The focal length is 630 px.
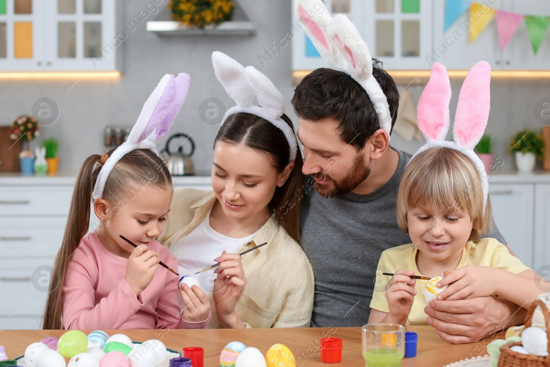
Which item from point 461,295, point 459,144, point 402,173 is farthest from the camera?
point 402,173

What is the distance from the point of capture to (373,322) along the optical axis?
1.51 m

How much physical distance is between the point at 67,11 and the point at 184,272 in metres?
2.46

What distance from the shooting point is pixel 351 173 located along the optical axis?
175 centimetres

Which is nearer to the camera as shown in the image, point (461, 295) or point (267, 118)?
point (461, 295)

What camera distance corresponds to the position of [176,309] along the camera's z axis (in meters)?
1.72

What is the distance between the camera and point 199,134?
4.02 meters

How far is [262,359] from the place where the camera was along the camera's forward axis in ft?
3.30

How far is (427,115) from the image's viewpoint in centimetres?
157

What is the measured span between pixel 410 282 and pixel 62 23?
308 centimetres

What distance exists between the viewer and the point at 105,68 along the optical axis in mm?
3795

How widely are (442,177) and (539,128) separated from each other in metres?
2.79

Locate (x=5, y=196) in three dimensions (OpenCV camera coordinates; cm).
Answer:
(-147, 7, 349)

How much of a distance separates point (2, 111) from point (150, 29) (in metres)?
1.14

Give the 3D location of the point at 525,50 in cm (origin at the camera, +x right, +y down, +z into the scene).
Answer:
(147, -78, 364)

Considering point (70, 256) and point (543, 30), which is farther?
point (543, 30)

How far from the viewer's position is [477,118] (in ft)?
4.98

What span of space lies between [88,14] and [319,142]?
2.50 metres

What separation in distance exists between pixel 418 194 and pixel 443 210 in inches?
2.7

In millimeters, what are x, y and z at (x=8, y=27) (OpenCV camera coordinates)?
(-1546, -904, 3726)

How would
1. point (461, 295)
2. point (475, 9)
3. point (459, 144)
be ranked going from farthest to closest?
point (475, 9), point (459, 144), point (461, 295)

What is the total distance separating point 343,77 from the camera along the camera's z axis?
1.75 meters
